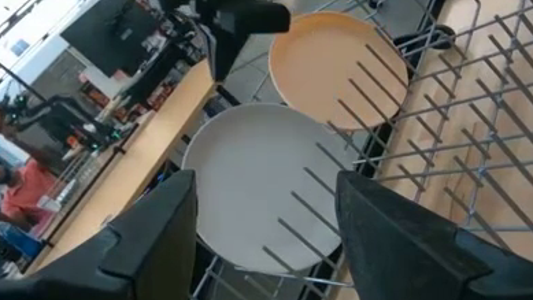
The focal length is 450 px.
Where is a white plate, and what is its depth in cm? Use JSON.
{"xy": [252, 148], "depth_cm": 51.4}
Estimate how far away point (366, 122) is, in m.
0.534
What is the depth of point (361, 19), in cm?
60.5
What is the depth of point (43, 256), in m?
2.174
